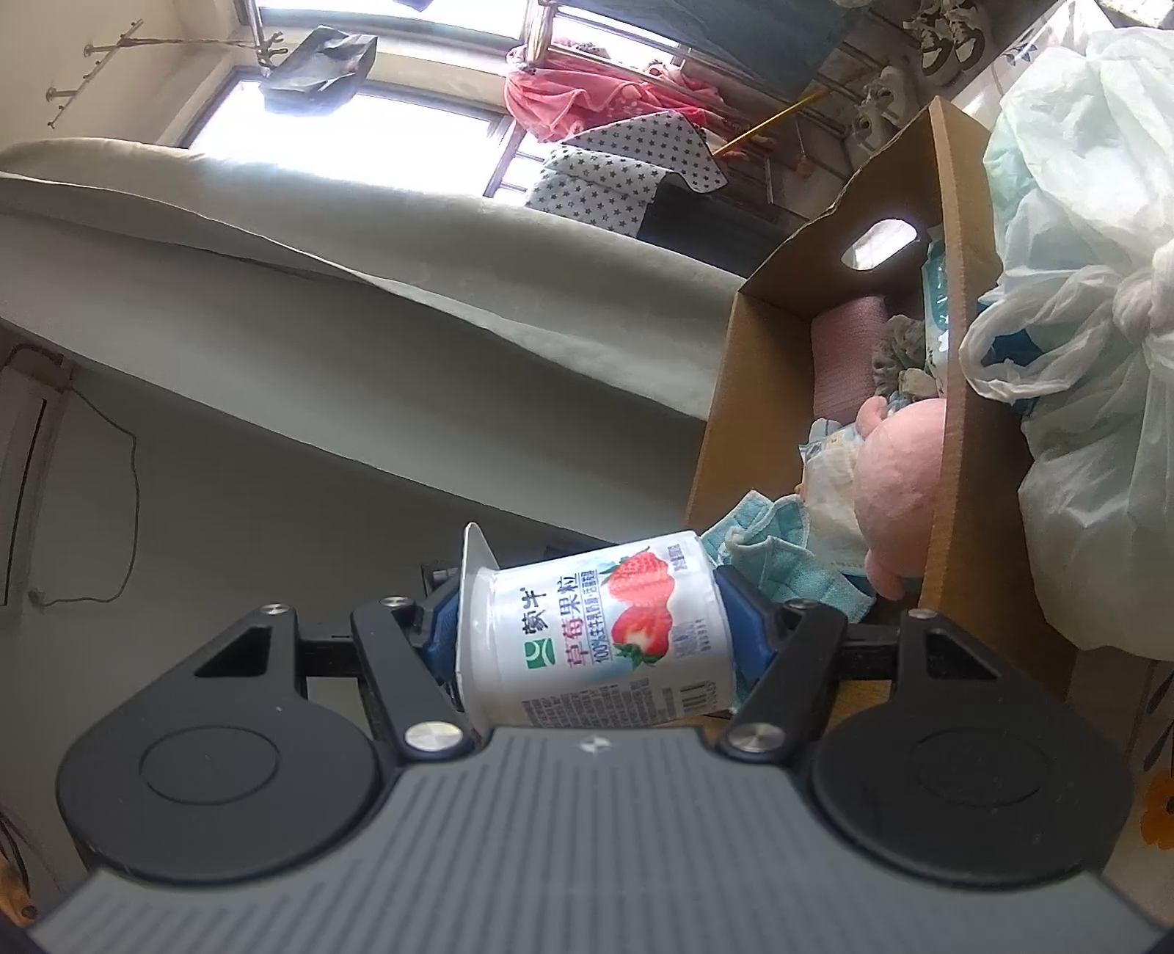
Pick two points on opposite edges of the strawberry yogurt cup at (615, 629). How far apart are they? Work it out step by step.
Real size ≈ 5.6 cm
Edges: (458, 629), (731, 629)
Apparent size = 731 − 458 = 273 px
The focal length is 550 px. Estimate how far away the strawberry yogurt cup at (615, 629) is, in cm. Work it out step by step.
Depth = focal length × real size / apparent size = 550 × 5.6 / 273 = 11.3 cm
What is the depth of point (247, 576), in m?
1.339
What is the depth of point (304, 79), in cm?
124.2
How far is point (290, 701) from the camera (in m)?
0.057
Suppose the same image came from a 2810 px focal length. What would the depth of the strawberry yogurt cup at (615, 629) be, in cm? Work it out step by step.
Depth = focal length × real size / apparent size = 2810 × 5.6 / 273 = 57.6 cm
